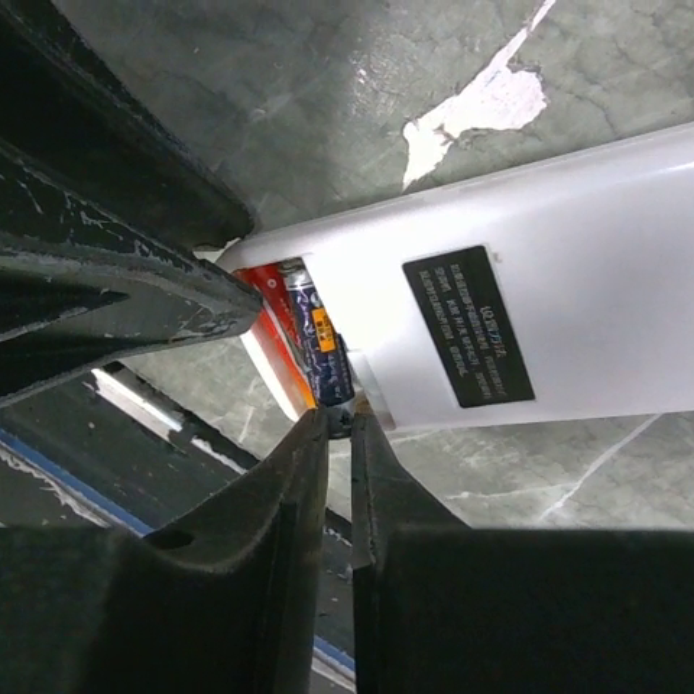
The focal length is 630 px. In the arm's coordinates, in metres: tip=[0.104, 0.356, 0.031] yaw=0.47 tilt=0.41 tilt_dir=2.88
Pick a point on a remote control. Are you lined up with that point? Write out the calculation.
Remote control: pixel (680, 246)
Going straight down, the gripper lands at: (366, 373)
Gap right in the image: about 0.062 m
Gap up in the image: about 0.053 m
Image right, in the arm's axes = (cos(yaw), sin(yaw)) = (cos(0.47), sin(0.47)) = (0.892, 0.453)
Image up, in the arm's axes = (-sin(yaw), cos(yaw)) = (-0.453, 0.892)
Move = gap right * image right + gap up * image up = 0.062 * (0.892, 0.453) + 0.053 * (-0.453, 0.892) = (0.031, 0.075) m
New position = tip + move = (0.104, 0.356) + (0.031, 0.075) = (0.135, 0.431) m
Length of the move = sqrt(0.031^2 + 0.075^2) = 0.081 m
Lined up (within 0.02 m)? 0.081 >= 0.02, so no
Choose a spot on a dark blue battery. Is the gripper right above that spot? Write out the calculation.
Dark blue battery: pixel (321, 347)
Going straight down, the gripper lands at: (366, 373)
Gap right in the image: about -0.005 m
Gap up in the image: about 0.019 m
Image right, in the arm's axes = (cos(yaw), sin(yaw)) = (cos(0.47), sin(0.47)) = (0.892, 0.453)
Image up, in the arm's axes = (-sin(yaw), cos(yaw)) = (-0.453, 0.892)
Move = gap right * image right + gap up * image up = -0.005 * (0.892, 0.453) + 0.019 * (-0.453, 0.892) = (-0.013, 0.015) m
New position = tip + move = (0.104, 0.356) + (-0.013, 0.015) = (0.091, 0.371) m
Length of the move = sqrt((-0.013)^2 + 0.015^2) = 0.01985 m
Lined up (within 0.02 m)? 0.01985 < 0.02, so yes
